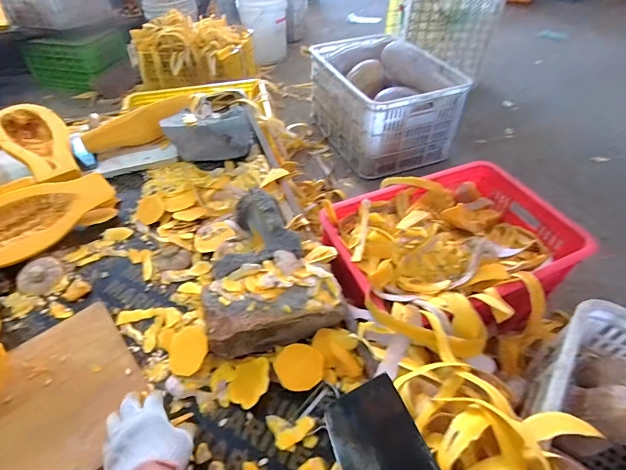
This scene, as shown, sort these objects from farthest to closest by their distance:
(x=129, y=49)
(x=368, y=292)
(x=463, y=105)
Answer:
(x=129, y=49) > (x=463, y=105) > (x=368, y=292)

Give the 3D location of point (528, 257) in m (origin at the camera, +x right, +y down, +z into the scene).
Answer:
(0.510, 0.055, 0.897)

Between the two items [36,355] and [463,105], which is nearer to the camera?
[36,355]

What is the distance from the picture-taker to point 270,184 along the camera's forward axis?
35.66 inches

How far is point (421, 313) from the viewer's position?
688mm

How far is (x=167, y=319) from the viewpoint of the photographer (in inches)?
26.17

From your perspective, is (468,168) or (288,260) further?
(468,168)

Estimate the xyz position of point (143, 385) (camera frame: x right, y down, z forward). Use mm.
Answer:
(-275, 243, 565)

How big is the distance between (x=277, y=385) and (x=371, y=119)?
38.64 inches

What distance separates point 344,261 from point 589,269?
3.239 ft

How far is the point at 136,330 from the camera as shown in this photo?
25.59 inches

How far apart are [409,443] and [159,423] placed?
0.314 metres

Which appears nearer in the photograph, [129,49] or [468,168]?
[468,168]

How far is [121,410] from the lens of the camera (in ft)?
1.636

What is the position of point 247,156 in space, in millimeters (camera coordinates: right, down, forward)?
(-196, -232, 1051)

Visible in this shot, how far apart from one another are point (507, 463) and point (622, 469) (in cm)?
55.8

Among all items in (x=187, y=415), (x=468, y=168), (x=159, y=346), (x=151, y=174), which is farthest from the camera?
(x=468, y=168)

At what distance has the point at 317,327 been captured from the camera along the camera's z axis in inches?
24.75

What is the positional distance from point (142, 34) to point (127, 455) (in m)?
1.830

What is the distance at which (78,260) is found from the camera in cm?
75.6

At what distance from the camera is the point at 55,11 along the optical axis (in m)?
1.842

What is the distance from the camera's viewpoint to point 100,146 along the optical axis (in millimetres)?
992

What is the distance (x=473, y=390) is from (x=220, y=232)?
0.567 m
